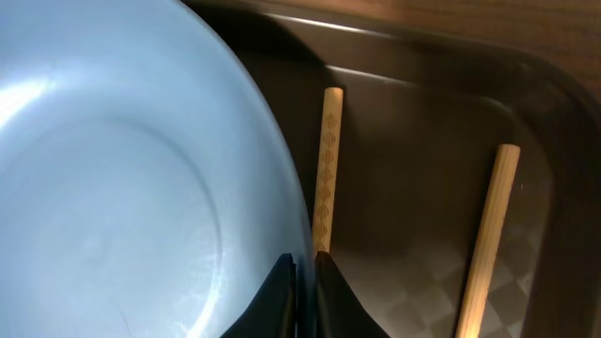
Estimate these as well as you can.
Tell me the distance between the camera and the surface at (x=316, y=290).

About 2.9 inches

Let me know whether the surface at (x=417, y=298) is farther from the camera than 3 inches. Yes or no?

Yes

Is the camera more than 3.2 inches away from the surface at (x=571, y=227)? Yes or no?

Yes

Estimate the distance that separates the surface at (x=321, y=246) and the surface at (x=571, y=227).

About 3.6 inches

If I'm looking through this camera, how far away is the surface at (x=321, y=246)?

About 4.7 inches

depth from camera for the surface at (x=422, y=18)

About 5.1 inches

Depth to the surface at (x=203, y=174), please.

About 4.9 inches

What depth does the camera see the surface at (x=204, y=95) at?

About 4.5 inches

